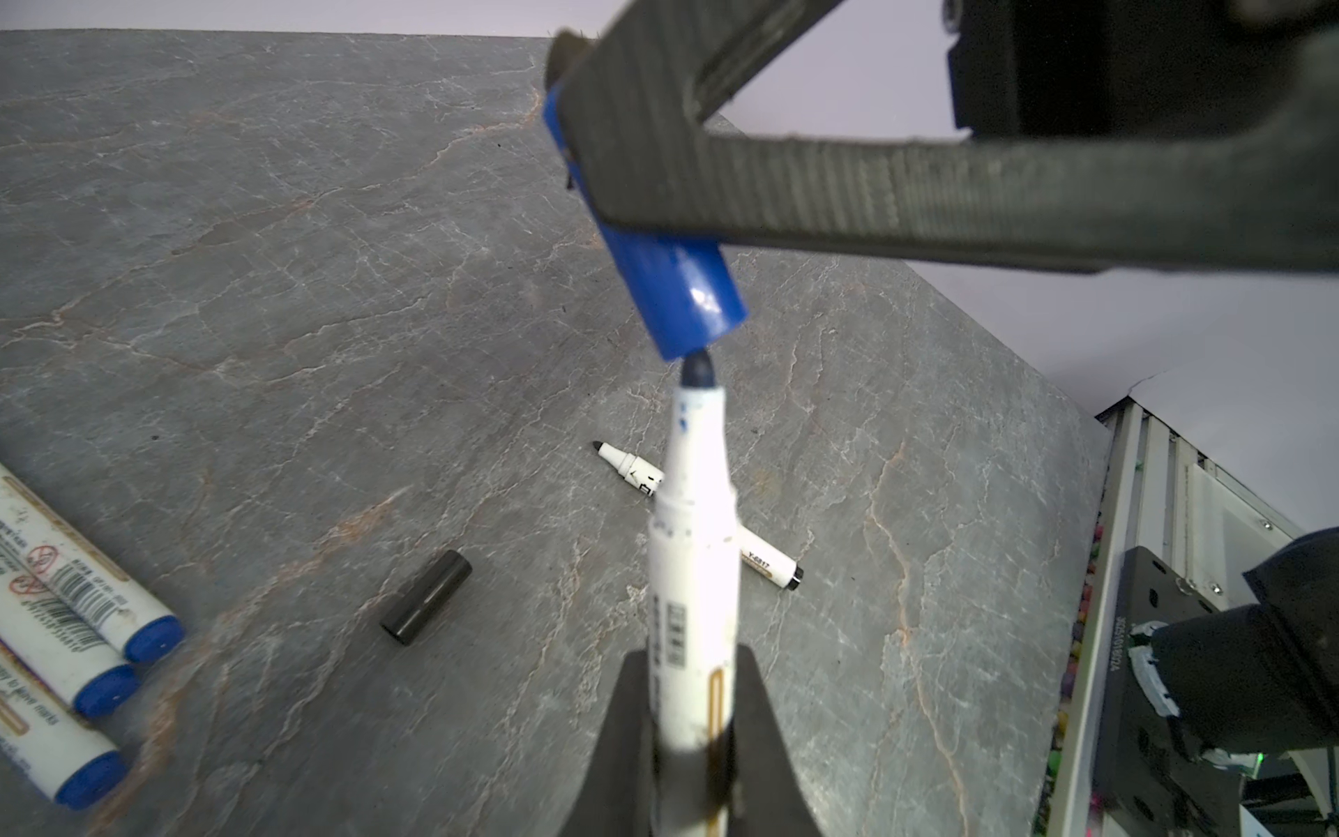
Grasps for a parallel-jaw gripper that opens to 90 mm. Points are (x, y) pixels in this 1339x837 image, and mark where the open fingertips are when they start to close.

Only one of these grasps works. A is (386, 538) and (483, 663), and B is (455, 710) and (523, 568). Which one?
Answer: A

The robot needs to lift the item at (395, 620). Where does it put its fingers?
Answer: [[395, 572], [464, 627]]

